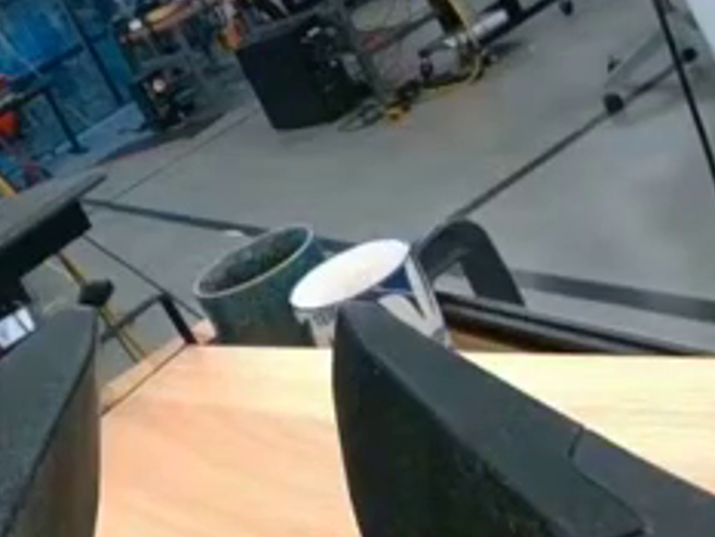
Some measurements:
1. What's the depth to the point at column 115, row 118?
roughly 5.62 m
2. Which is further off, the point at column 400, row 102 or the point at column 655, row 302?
the point at column 400, row 102
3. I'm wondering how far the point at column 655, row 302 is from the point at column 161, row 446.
roughly 2.19 m
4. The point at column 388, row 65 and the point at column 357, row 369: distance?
roughly 5.18 m
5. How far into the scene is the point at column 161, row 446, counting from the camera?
roughly 0.45 m
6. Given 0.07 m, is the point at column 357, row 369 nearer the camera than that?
no
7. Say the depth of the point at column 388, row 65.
roughly 5.17 m
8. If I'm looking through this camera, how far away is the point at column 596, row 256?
roughly 2.84 m
